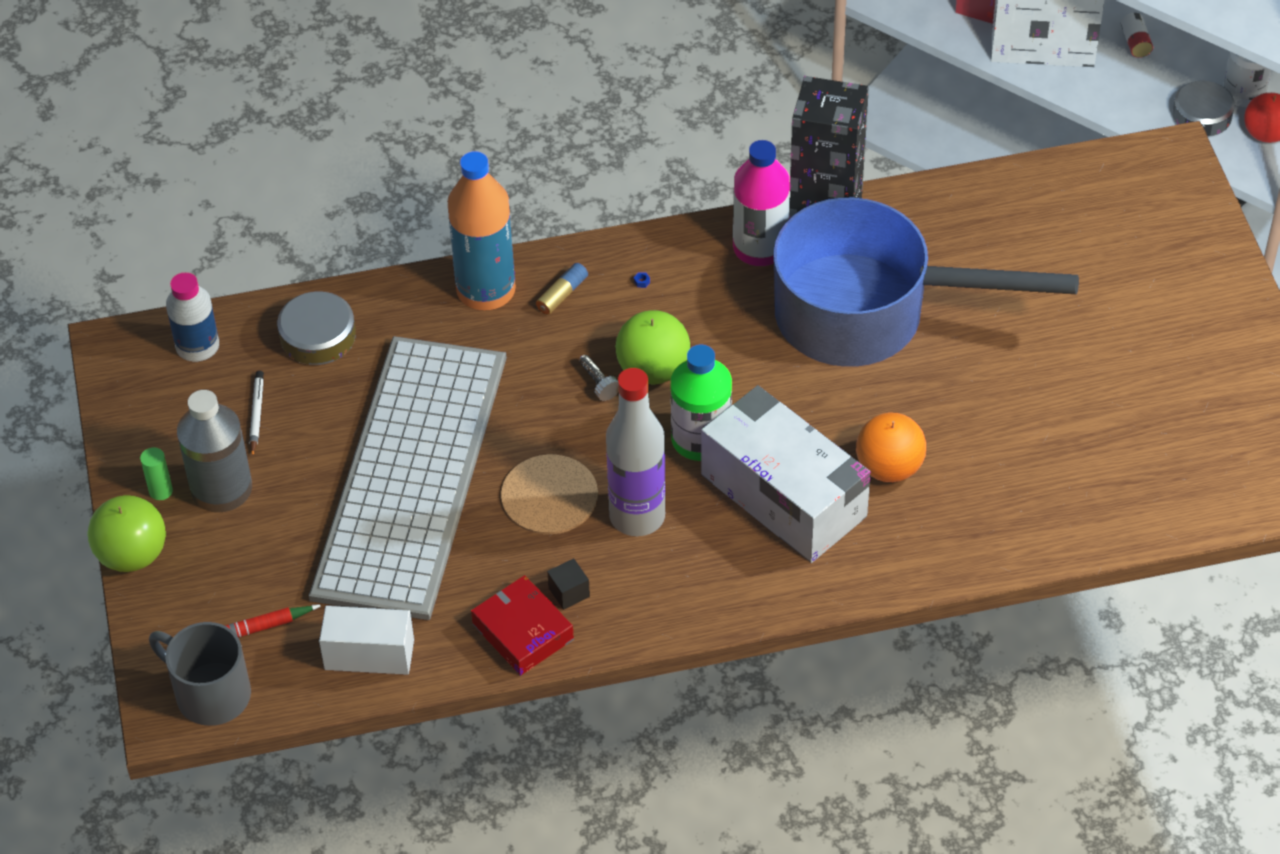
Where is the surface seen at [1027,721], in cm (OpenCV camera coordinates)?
(51.8, 39.3, 389.1)

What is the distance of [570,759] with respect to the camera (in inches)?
152.27

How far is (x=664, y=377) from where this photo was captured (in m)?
3.198

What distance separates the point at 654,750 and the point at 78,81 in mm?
1551

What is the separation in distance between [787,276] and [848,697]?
2.672ft

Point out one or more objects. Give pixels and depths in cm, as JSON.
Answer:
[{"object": "box", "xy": [827, 142], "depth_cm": 322.6}, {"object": "block", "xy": [568, 584], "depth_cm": 303.4}]

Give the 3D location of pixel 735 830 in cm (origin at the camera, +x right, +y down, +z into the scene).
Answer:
(12.4, 52.6, 379.8)

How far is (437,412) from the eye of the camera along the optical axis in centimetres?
319.5

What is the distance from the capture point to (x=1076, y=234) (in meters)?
3.358

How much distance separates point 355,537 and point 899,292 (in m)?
0.688

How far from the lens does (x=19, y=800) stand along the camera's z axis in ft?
12.613

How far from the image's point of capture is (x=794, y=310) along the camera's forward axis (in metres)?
3.210

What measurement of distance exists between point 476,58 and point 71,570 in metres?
1.124

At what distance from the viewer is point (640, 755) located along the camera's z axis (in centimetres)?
386.9

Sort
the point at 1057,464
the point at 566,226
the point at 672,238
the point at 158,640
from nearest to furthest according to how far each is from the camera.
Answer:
1. the point at 158,640
2. the point at 1057,464
3. the point at 672,238
4. the point at 566,226

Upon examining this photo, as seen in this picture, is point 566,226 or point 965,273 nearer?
point 965,273

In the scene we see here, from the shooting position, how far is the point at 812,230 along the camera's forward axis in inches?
129.71

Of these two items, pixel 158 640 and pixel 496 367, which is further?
pixel 496 367
